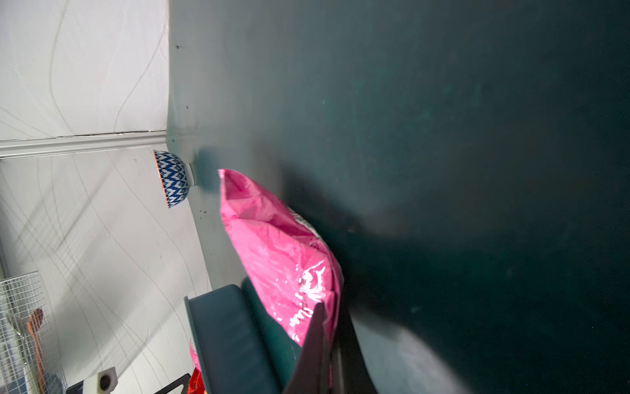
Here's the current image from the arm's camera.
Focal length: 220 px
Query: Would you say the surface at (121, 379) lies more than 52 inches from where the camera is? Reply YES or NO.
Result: NO.
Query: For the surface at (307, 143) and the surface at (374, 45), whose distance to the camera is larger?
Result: Of the surface at (307, 143) and the surface at (374, 45), the more distant from the viewpoint is the surface at (307, 143).
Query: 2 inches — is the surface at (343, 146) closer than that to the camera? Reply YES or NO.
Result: NO.
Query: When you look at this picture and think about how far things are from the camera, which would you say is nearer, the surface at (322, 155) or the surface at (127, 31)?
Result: Comparing the surface at (322, 155) and the surface at (127, 31), the smaller distance from the camera belongs to the surface at (322, 155).
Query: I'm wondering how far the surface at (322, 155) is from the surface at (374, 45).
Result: The 3D distance between the surface at (374, 45) and the surface at (322, 155) comes to 1.7 inches.
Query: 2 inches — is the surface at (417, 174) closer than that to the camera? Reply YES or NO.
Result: NO.
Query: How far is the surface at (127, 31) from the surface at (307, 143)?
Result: The surface at (127, 31) and the surface at (307, 143) are 17.5 inches apart.
